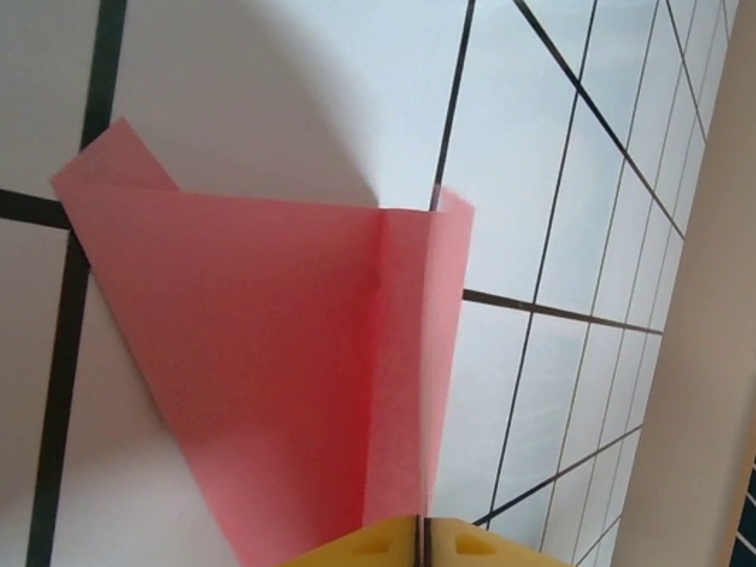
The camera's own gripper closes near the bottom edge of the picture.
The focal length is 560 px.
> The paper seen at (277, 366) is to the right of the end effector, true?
No.
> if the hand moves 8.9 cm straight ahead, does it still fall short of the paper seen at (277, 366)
No.
